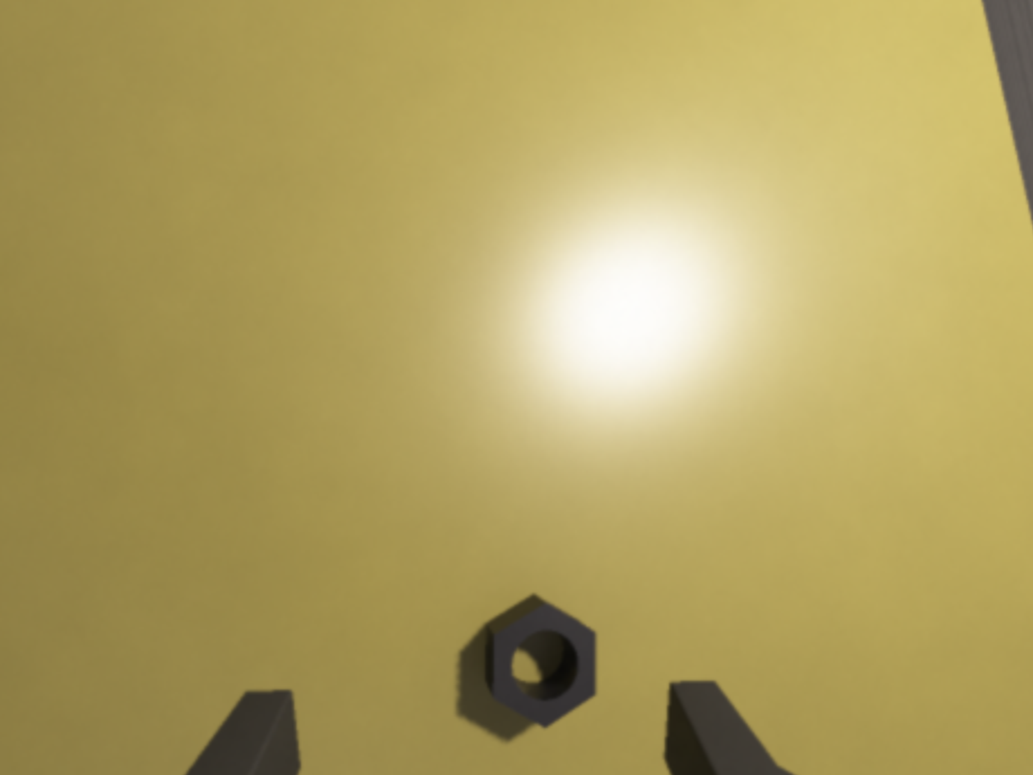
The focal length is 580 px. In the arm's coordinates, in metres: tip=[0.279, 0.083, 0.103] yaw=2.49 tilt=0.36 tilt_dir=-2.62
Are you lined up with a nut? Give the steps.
Nut: pixel (562, 681)
Going straight down, the gripper lands at: (441, 610)
Offset right in the image ≈ 0.044 m
Offset up in the image ≈ -0.027 m
Image right, in the arm's axes = (cos(yaw), sin(yaw)) = (cos(2.49), sin(2.49)) = (-0.795, 0.606)
Image up, in the arm's axes = (-sin(yaw), cos(yaw)) = (-0.606, -0.795)
Move = offset right × image right + offset up × image up = 0.044 × (-0.795, 0.606) + (-0.027) × (-0.606, -0.795) = (-0.019, 0.048) m
Target = tip + move = (0.279, 0.083) + (-0.019, 0.048) = (0.260, 0.131) m
Distance to move = √((-0.019)² + 0.048²) = 0.052 m
Lined up (within 0.02 m)? 0.052 ≥ 0.02, so no
